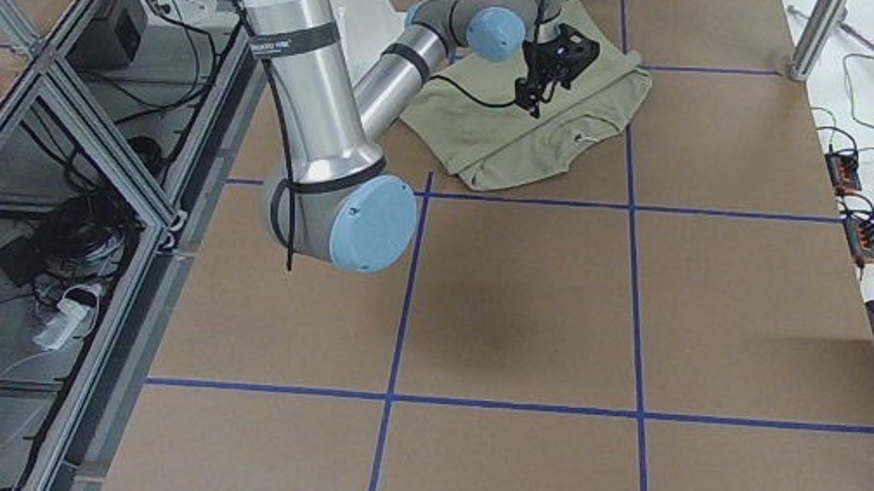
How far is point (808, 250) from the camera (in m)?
1.181
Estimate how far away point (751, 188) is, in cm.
126.4
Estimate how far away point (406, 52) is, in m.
0.953
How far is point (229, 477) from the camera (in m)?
0.949
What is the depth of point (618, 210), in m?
1.230
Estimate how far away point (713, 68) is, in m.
1.456
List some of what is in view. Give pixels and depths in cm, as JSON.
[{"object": "black box device", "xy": [117, 33], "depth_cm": 243.0}]
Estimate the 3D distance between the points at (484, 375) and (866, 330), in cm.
65.3
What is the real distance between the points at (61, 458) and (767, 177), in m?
1.894
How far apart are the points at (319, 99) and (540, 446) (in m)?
0.612
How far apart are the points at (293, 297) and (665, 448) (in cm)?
66.7
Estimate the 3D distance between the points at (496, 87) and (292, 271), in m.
0.584
